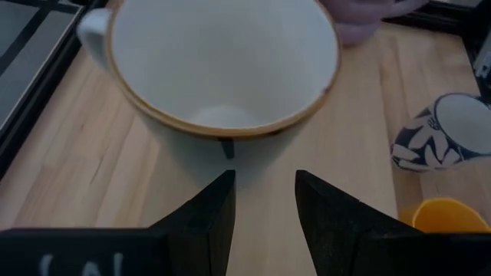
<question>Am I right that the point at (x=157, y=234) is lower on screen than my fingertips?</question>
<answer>yes</answer>
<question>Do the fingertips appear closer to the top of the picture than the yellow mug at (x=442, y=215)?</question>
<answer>yes</answer>
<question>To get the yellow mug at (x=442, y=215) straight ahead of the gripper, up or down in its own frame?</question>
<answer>down</answer>
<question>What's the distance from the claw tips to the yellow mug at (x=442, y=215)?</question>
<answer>0.277 metres</answer>
